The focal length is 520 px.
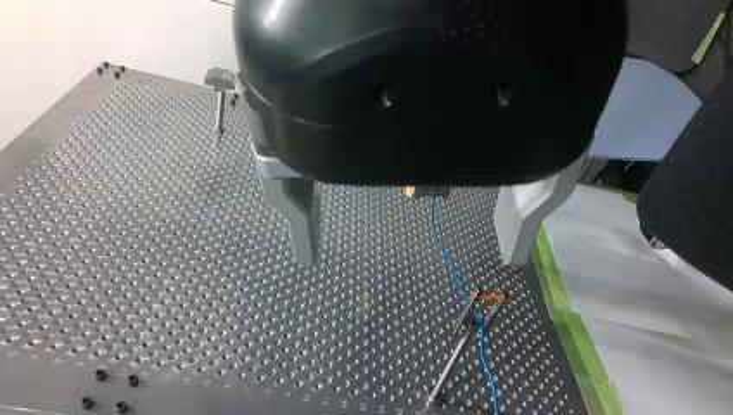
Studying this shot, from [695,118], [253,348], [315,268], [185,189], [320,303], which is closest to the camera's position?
[253,348]

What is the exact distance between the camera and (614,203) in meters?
1.115

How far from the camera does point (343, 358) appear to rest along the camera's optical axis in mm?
592

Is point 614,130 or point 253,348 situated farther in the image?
point 614,130

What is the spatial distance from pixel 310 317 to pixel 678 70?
1293mm

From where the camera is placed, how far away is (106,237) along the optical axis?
2.113 ft

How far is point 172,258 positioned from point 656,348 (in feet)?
2.225

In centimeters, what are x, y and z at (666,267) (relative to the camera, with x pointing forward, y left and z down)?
(98.1, -54.7, 8.0)

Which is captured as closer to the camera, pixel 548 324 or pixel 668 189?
pixel 548 324

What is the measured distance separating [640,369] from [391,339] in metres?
0.352

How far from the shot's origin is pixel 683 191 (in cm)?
101.5

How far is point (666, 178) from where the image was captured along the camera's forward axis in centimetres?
105.4

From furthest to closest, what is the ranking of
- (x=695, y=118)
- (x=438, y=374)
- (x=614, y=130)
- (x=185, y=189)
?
(x=614, y=130) > (x=695, y=118) > (x=185, y=189) > (x=438, y=374)

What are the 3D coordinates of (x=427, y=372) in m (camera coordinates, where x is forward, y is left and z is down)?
(0.607, -0.064, 0.172)

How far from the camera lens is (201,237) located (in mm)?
688

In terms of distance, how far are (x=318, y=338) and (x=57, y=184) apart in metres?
0.408

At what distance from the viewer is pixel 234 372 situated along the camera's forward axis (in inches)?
21.32

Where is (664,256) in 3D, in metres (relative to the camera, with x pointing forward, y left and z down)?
(1.025, -0.568, 0.064)

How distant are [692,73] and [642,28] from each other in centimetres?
17.6

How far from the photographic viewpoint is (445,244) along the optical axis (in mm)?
819

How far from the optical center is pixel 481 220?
90.5 centimetres

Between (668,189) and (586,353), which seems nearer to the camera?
(586,353)

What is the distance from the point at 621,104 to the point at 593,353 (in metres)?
0.774
